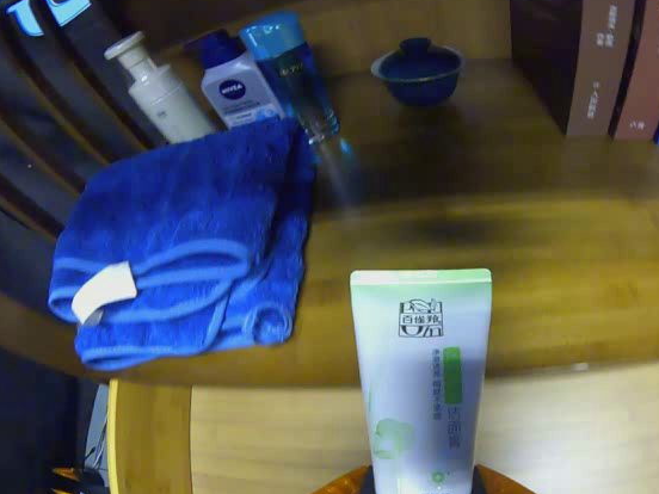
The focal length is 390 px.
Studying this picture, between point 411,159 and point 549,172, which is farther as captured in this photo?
point 411,159

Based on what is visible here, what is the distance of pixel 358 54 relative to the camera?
1.053 feet

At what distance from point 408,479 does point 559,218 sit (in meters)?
0.156

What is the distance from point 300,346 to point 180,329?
7.3 cm

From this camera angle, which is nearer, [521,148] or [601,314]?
[601,314]

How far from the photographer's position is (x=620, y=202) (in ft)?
0.543

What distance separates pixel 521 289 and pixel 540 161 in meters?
0.098

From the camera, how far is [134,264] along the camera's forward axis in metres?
0.222

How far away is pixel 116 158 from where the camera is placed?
356 mm

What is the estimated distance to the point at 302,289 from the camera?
0.200m

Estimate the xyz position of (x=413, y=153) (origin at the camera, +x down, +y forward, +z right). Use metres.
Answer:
(-0.068, 0.236, 0.049)

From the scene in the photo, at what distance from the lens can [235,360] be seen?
187 millimetres

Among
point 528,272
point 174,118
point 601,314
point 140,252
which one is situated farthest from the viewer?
point 174,118

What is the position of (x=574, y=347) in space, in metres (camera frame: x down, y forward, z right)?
(0.046, 0.133, 0.100)

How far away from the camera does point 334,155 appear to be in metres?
0.260

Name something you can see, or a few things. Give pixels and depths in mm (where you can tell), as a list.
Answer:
- open drawer (609,442)
- blue towel (186,244): 208 mm
- white tube (423,405): 91 mm
- lidded bowl (418,70)
- counter (609,249): 152 mm

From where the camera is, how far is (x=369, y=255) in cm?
19.7

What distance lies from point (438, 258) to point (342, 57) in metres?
0.257
